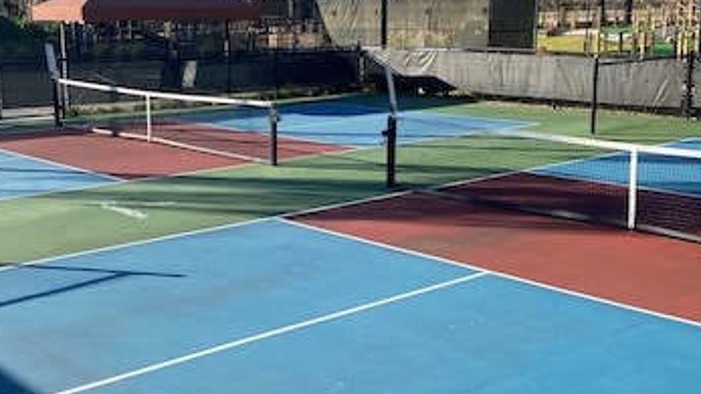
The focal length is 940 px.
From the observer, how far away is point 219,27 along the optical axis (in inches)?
1978

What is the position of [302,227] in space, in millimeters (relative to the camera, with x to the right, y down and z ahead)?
(-627, 390, 12086)

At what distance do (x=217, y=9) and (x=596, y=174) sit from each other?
18.3 metres

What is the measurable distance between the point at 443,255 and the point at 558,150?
345 inches

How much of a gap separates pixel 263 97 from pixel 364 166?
12.8m

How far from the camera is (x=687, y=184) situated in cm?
1511

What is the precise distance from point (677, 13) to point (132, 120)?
1204 inches

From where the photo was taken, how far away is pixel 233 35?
44.8 m

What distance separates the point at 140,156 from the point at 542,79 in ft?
40.3

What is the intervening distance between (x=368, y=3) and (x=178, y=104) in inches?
752

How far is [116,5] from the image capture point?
93.9 feet

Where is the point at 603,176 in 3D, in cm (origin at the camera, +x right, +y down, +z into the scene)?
(419, -34, 1576)

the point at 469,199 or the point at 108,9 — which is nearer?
the point at 469,199

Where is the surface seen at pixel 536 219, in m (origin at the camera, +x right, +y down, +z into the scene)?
(2.47, 0.30, 12.59)

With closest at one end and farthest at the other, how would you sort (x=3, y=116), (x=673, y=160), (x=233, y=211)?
(x=233, y=211), (x=673, y=160), (x=3, y=116)

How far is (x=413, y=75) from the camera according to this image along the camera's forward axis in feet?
96.3

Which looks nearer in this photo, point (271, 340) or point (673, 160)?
point (271, 340)

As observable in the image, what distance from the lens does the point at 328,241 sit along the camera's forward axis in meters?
11.3

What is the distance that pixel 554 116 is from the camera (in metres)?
24.2

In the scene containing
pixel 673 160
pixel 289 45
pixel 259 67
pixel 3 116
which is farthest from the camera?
pixel 289 45

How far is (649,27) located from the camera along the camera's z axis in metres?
42.4

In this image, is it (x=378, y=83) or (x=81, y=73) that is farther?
(x=378, y=83)

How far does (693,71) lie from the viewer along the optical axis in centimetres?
2272
